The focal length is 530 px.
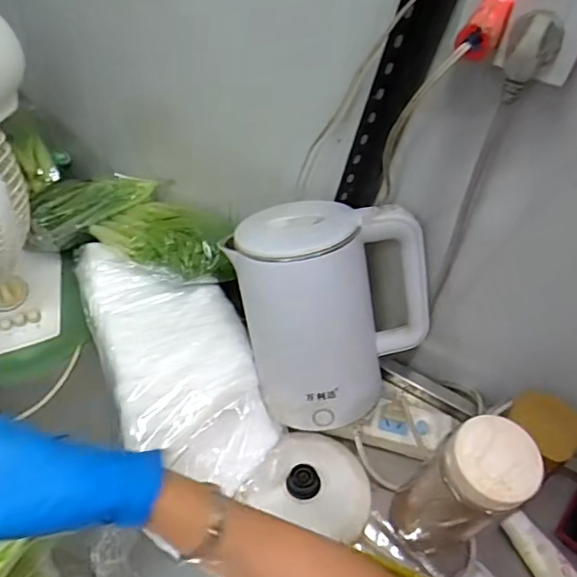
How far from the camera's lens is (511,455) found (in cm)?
41.5

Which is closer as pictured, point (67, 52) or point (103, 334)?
point (103, 334)

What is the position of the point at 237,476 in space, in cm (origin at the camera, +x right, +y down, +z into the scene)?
(-5.4, 19.7, 55.9)

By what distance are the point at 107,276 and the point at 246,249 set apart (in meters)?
0.24

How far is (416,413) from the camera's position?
2.113 feet

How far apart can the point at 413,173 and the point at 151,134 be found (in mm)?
393

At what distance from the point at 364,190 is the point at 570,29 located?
0.26m

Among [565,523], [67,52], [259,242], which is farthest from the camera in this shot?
[67,52]

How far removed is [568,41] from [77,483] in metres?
0.42

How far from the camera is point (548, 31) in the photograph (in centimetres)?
35.6

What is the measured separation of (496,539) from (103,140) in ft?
2.46

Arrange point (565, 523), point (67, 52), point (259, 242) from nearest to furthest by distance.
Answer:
point (259, 242) < point (565, 523) < point (67, 52)

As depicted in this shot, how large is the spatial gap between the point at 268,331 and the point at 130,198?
314mm

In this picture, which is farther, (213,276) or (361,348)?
(213,276)

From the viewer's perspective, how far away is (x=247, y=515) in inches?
13.81

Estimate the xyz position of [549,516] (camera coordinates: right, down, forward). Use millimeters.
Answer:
(287, 250, 585)

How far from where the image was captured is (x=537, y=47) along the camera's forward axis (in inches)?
13.96

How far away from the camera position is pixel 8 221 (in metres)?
0.43

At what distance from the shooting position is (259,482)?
56.3 cm

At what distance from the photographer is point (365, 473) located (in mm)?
597

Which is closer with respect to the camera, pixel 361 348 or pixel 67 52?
pixel 361 348

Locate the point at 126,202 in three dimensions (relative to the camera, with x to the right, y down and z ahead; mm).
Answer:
(-224, -120, 738)

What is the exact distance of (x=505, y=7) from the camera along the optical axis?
1.203 ft
